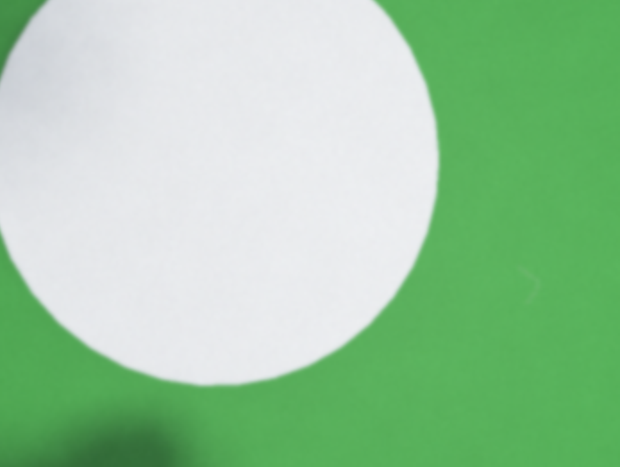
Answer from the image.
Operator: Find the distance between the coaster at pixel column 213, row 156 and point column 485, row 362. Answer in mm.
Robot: roughly 77 millimeters
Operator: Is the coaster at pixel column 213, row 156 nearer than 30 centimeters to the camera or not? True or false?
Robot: true
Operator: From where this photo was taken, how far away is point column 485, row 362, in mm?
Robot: roughly 163 millimeters
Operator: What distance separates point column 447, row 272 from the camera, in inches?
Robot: roughly 6.2 inches
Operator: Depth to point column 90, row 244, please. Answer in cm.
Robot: roughly 13.8 centimeters
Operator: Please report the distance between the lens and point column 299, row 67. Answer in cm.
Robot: roughly 14.3 centimeters
